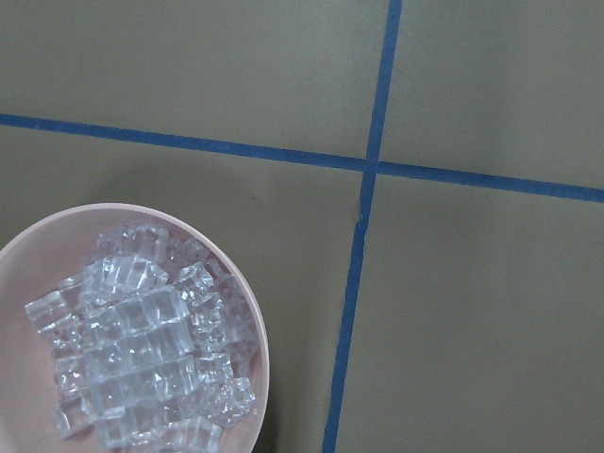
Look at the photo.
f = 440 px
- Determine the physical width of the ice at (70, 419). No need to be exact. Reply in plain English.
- Around 2 centimetres across.
